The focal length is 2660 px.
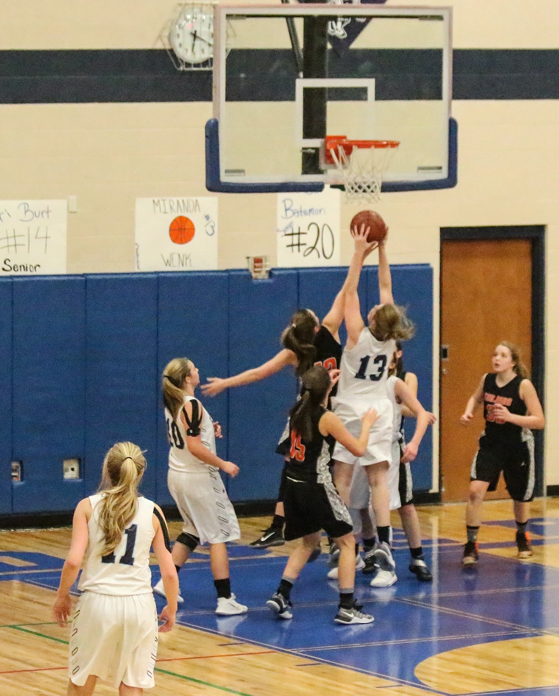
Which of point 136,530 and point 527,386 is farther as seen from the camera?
point 527,386

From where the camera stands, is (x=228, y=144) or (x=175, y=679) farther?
(x=228, y=144)

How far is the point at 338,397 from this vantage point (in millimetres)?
19438

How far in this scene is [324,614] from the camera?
17954 millimetres

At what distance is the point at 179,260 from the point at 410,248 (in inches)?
98.2

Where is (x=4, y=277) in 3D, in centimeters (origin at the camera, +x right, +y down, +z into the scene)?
(-246, -63, 2375)

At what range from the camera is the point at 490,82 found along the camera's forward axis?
26.9 m

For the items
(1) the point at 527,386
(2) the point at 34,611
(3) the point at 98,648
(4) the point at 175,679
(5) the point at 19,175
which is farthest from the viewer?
(5) the point at 19,175

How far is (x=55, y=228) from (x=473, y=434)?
17.3ft

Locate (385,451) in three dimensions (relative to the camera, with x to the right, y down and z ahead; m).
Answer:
(0.77, 0.75, 19.30)

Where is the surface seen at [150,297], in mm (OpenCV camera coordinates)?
(-1187, -466, 24515)

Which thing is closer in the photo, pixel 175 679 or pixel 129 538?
pixel 129 538

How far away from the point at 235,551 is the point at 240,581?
95.4 inches

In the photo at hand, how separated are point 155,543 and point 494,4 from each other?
1584 cm

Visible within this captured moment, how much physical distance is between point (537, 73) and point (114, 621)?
16.7 metres

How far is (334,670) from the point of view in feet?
49.5

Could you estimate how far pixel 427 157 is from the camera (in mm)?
19985

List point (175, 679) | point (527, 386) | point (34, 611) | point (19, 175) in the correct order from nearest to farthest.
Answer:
point (175, 679), point (34, 611), point (527, 386), point (19, 175)

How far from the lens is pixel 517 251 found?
27.6m

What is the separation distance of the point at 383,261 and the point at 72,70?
6.81 m

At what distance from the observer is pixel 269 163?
19140 mm

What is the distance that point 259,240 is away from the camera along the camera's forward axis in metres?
26.0

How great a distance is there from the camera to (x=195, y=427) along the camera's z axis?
17281 millimetres
